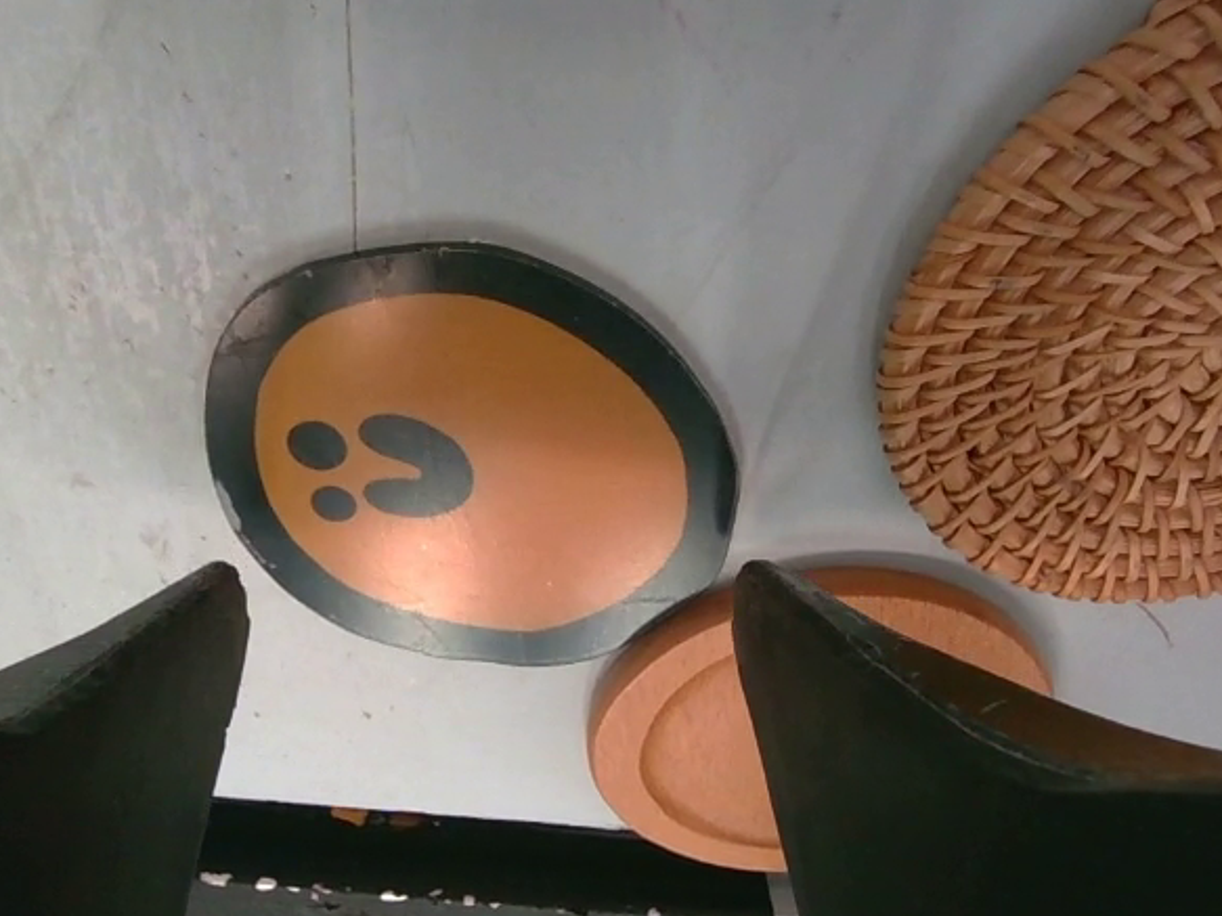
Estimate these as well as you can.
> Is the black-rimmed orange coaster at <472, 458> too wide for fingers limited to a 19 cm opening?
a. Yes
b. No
b. No
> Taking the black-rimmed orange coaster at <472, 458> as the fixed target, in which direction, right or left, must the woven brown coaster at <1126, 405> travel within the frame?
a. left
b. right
a. left
